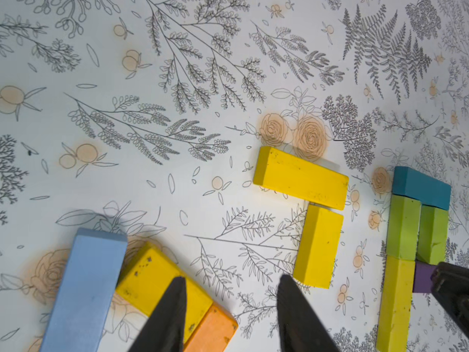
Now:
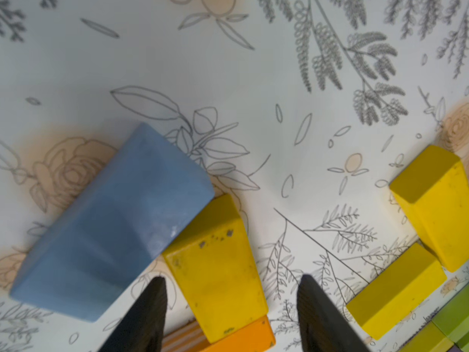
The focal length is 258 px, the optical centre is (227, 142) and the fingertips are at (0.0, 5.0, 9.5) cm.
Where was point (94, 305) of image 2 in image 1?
[89, 344]
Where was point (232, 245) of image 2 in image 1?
[156, 266]
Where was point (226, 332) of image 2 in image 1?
[191, 329]
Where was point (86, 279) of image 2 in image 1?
[77, 328]
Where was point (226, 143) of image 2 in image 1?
[130, 214]
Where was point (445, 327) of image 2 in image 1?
[395, 252]
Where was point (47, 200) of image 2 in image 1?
[44, 296]
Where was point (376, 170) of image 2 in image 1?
[236, 179]
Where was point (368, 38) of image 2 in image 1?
[176, 125]
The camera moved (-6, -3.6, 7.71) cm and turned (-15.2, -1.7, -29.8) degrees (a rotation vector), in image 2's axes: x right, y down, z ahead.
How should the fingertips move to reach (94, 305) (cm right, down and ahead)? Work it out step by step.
Match in image 1: (89, 344)
Lens distortion: small
Without the rotation = (89, 344) rotated by (15.2, 1.7, 29.8) degrees = (58, 175)
Shift in y = 175 - 305 = -130 px
Pixels from centre = 175 - 142 = 33 px
Depth = (focal length × move down - pixels from centre × move ahead) / shift = (258 × (-3.6) - 33 × 7.71) / (-130) = (-928.8 - 254.43) / (-130) = -1183.23 / (-130) = 9.1 cm
Right of the camera ≈ -4.7 cm
Down from the camera ≈ 5.4 cm
Offset = (right, down, depth) - fingertips = (-4.7, 5.4, 9.1) - (0.0, 5.0, 9.5) = (-4.7, 0.4, -0.4) cm
Would closing now pinch that exact spot? maybe
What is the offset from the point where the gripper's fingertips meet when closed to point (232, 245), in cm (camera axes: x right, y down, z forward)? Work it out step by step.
Match in image 1: (156, 266)
Lens distortion: small
Without the rotation = (156, 266) rotated by (15.2, 1.7, 29.8) degrees = (137, 147)
Shift in y = 147 - 245 = -98 px
Pixels from centre = 147 - 142 = 5 px
Depth = (focal length × move down - pixels from centre × move ahead) / shift = (258 × (-3.6) - 5 × 7.71) / (-98) = (-928.8 - 38.55) / (-98) = -967.35 / (-98) = 9.9 cm
Right of the camera ≈ 0.2 cm
Down from the camera ≈ 3.7 cm
Offset = (right, down, depth) - fingertips = (0.2, 3.7, 9.9) - (0.0, 5.0, 9.5) = (0.2, -1.3, 0.4) cm
Would closing now pinch that exact spot? maybe
